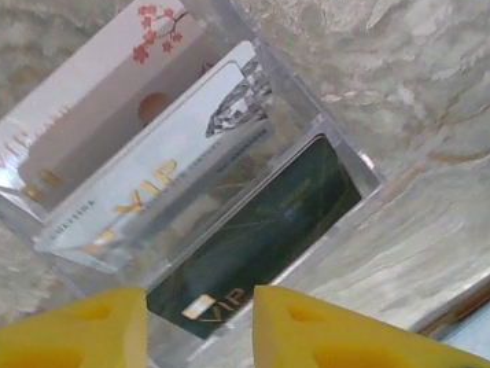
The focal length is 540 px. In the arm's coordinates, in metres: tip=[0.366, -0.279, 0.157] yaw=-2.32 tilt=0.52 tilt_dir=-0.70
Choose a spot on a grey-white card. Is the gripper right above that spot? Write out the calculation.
Grey-white card: pixel (170, 147)
Spot straight below the gripper: (205, 236)
Gap right in the picture ≈ -0.011 m
Gap up in the picture ≈ 0.031 m
Picture right, in the arm's axes = (cos(yaw), sin(yaw)) = (cos(-2.32), sin(-2.32)) = (-0.681, -0.732)
Picture up, in the arm's axes = (-sin(yaw), cos(yaw)) = (0.732, -0.681)
Move = gap right · picture right + gap up · picture up = -0.011 · (-0.681, -0.732) + 0.031 · (0.732, -0.681) = (0.030, -0.013) m
Goal = tip + move = (0.366, -0.279) + (0.030, -0.013) = (0.396, -0.292) m
Distance to move = √(0.030² + (-0.013)²) = 0.033 m
Lined up (within 0.02 m)? 0.033 ≥ 0.02, so no
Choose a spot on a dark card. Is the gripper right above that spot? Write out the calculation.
Dark card: pixel (260, 230)
Spot straight below the gripper: (205, 236)
Gap right in the picture ≈ 0.019 m
Gap up in the picture ≈ 0.001 m
Picture right, in the arm's axes = (cos(yaw), sin(yaw)) = (cos(-2.32), sin(-2.32)) = (-0.681, -0.732)
Picture up, in the arm's axes = (-sin(yaw), cos(yaw)) = (0.732, -0.681)
Move = gap right · picture right + gap up · picture up = 0.019 · (-0.681, -0.732) + 0.001 · (0.732, -0.681) = (-0.012, -0.015) m
Goal = tip + move = (0.366, -0.279) + (-0.012, -0.015) = (0.354, -0.294) m
Distance to move = √((-0.012)² + (-0.015)²) = 0.019 m
Lined up (within 0.02 m)? 0.019 < 0.02, so yes
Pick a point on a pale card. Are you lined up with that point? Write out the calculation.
Pale card: pixel (105, 102)
Spot straight below the gripper: (205, 236)
Gap right in the picture ≈ -0.033 m
Gap up in the picture ≈ 0.046 m
Picture right, in the arm's axes = (cos(yaw), sin(yaw)) = (cos(-2.32), sin(-2.32)) = (-0.681, -0.732)
Picture up, in the arm's axes = (-sin(yaw), cos(yaw)) = (0.732, -0.681)
Move = gap right · picture right + gap up · picture up = -0.033 · (-0.681, -0.732) + 0.046 · (0.732, -0.681) = (0.056, -0.007) m
Goal = tip + move = (0.366, -0.279) + (0.056, -0.007) = (0.422, -0.286) m
Distance to move = √(0.056² + (-0.007)²) = 0.056 m
Lined up (within 0.02 m)? 0.056 ≥ 0.02, so no
